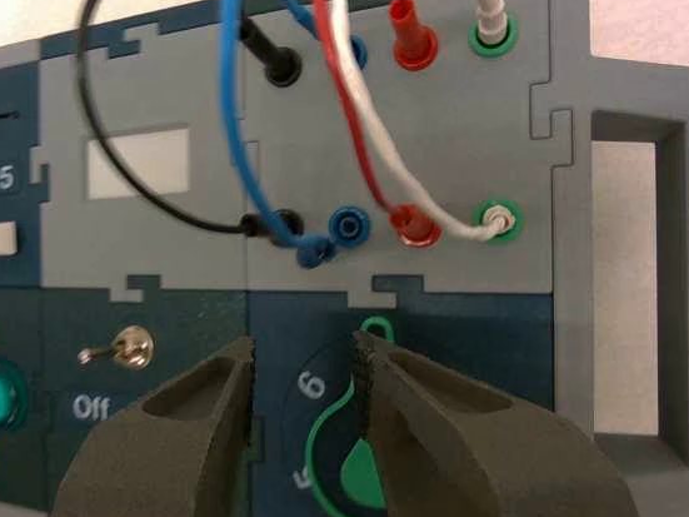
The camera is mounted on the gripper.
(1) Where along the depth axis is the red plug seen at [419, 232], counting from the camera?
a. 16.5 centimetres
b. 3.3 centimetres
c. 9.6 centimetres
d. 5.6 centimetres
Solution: a. 16.5 centimetres
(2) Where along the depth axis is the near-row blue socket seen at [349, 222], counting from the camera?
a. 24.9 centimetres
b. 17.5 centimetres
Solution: b. 17.5 centimetres
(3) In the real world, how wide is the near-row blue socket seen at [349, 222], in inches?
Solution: 0.5 inches
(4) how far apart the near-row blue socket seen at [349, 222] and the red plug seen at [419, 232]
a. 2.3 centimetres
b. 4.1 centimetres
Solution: a. 2.3 centimetres
